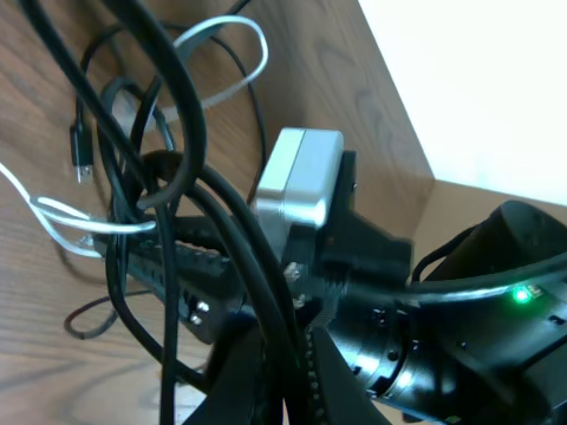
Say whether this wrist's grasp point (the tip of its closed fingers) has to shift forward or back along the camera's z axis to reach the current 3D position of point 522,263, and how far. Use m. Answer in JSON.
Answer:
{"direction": "forward", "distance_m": 0.045}

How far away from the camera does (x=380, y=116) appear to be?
0.695 metres

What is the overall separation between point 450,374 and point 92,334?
0.308m

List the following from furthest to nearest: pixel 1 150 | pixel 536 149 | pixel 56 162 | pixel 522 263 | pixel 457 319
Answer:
1. pixel 536 149
2. pixel 56 162
3. pixel 1 150
4. pixel 457 319
5. pixel 522 263

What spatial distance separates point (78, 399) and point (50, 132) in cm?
24.8

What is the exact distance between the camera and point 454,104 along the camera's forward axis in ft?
2.288

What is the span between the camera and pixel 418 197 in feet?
3.272

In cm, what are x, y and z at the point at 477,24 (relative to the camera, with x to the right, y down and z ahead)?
(25.6, -24.8, 49.7)

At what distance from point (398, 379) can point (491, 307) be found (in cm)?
5.8

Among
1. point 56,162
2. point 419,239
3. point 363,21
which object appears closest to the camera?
point 56,162

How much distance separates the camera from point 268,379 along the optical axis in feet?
0.252

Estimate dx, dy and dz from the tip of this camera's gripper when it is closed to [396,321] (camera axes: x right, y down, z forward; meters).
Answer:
(0.053, 0.018, 0.086)

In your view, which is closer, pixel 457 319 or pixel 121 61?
pixel 457 319

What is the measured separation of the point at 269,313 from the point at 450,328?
0.118 m

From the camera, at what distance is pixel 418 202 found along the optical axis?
1.010m

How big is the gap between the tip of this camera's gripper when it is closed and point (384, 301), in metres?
0.092

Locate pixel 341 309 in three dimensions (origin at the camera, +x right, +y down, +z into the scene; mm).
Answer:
(27, 44, 174)

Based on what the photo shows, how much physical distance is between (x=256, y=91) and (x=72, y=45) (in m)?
0.198

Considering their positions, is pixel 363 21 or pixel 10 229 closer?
pixel 10 229

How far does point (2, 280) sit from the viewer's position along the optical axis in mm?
280

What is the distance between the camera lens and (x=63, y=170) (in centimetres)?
29.2

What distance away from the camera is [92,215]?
1.041 feet

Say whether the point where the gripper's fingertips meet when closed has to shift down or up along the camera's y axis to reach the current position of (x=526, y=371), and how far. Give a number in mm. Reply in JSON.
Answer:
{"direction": "down", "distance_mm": 34}

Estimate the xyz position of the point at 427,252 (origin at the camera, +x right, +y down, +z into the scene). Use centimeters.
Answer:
(38.0, 10.5, 100.9)

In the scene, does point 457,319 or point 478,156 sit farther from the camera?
point 478,156

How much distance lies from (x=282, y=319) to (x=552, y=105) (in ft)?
2.250

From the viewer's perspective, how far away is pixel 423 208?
105.0 cm
